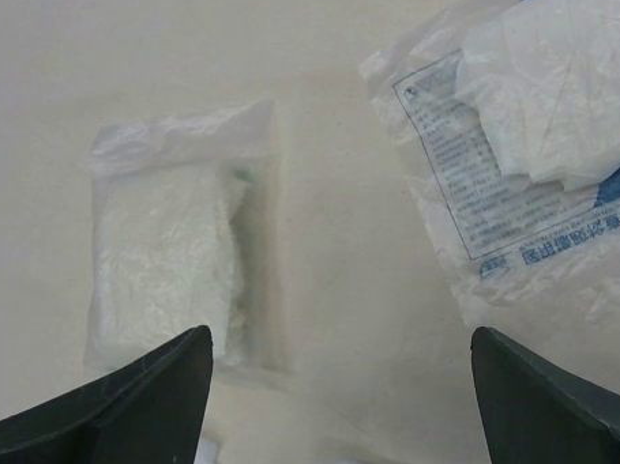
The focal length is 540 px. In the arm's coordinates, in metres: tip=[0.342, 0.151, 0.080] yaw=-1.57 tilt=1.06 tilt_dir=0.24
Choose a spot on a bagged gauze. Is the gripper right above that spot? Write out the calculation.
Bagged gauze: pixel (570, 78)
Going straight down, the gripper lands at: (406, 343)
Offset right in the image ~ 0.063 m
Offset up in the image ~ 0.089 m
Image right, in the arm's axes = (cos(yaw), sin(yaw)) = (cos(-1.57), sin(-1.57)) = (0.001, -1.000)
Image up, in the arm's axes = (-sin(yaw), cos(yaw)) = (1.000, 0.001)
Move = offset right * image right + offset up * image up = 0.063 * (0.001, -1.000) + 0.089 * (1.000, 0.001) = (0.089, -0.063) m
Target = tip + move = (0.342, 0.151) + (0.089, -0.063) = (0.431, 0.088) m
Length of the move = sqrt(0.089**2 + (-0.063)**2) = 0.109 m
Lined up (within 0.02 m)? 0.109 >= 0.02, so no
